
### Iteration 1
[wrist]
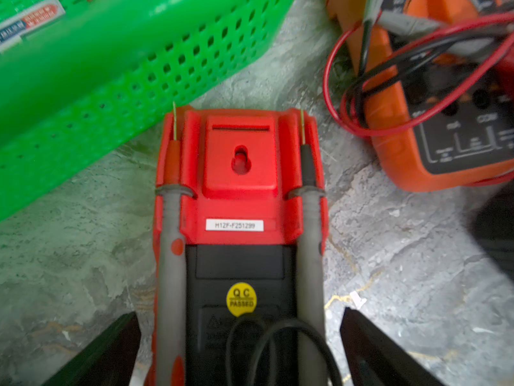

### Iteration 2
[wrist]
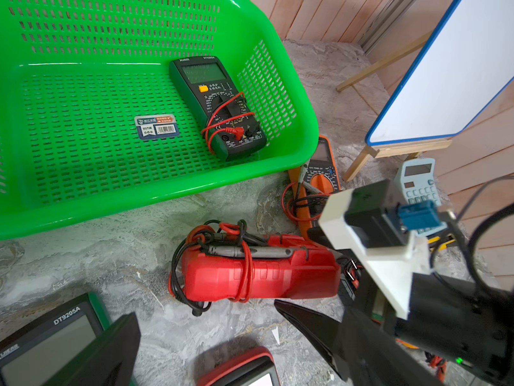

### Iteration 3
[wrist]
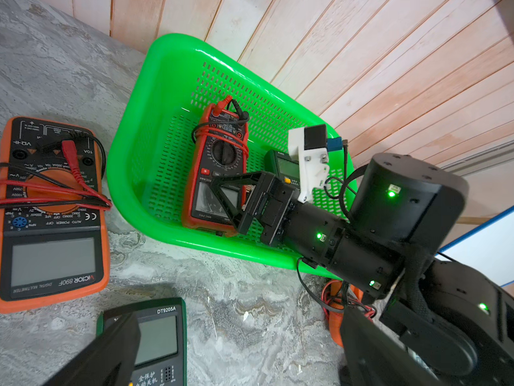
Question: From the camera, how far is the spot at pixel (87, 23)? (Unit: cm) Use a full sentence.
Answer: The distance between the camera and the spot at pixel (87, 23) comes out to 32.5 cm.

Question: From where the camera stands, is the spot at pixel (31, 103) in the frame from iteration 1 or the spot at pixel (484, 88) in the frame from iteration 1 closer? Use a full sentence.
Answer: Between the spot at pixel (31, 103) in the frame from iteration 1 and the spot at pixel (484, 88) in the frame from iteration 1, the lens is nearest to the spot at pixel (31, 103) in the frame from iteration 1.

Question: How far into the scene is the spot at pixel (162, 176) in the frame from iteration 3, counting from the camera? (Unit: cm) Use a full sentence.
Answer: From where the picture was taken, the spot at pixel (162, 176) in the frame from iteration 3 is about 29.4 cm away.

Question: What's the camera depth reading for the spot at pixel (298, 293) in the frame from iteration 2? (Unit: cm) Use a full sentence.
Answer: The spot at pixel (298, 293) in the frame from iteration 2 lies at roughly 19.9 cm from the camera.

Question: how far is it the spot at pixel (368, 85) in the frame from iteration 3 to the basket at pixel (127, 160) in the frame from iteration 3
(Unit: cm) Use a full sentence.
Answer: The actual distance between the spot at pixel (368, 85) in the frame from iteration 3 and the basket at pixel (127, 160) in the frame from iteration 3 is close to 46.4 cm.

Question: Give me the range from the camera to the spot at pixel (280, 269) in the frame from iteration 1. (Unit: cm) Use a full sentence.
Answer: The camera sees the spot at pixel (280, 269) in the frame from iteration 1 at a depth of 8.9 cm.

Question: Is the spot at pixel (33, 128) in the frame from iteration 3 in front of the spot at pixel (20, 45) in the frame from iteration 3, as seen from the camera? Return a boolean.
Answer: true

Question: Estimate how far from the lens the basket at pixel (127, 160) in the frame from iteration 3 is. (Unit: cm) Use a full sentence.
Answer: Along the camera's viewing axis, the basket at pixel (127, 160) in the frame from iteration 3 is 19.2 cm out.

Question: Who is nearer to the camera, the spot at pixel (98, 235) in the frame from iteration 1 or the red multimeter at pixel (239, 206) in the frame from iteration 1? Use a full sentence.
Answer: From the camera's viewpoint, the closer of the spot at pixel (98, 235) in the frame from iteration 1 and the red multimeter at pixel (239, 206) in the frame from iteration 1 is the red multimeter at pixel (239, 206) in the frame from iteration 1.

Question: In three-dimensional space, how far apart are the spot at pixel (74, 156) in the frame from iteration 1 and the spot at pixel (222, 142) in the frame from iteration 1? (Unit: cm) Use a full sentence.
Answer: The straight-line distance between the spot at pixel (74, 156) in the frame from iteration 1 and the spot at pixel (222, 142) in the frame from iteration 1 is 8.2 cm.

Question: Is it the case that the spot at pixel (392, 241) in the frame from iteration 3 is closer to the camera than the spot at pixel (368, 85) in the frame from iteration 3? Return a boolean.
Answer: true

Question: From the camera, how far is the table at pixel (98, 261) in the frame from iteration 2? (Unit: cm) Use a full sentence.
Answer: The depth at the table at pixel (98, 261) in the frame from iteration 2 is 21.9 cm.

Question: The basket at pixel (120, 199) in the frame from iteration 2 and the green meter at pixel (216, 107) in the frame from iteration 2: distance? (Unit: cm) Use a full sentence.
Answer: The actual distance between the basket at pixel (120, 199) in the frame from iteration 2 and the green meter at pixel (216, 107) in the frame from iteration 2 is close to 18.4 cm.

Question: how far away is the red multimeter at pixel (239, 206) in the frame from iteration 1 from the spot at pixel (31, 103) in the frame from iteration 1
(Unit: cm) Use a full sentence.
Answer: From the spot at pixel (31, 103) in the frame from iteration 1 to the red multimeter at pixel (239, 206) in the frame from iteration 1 it is 7.6 cm.

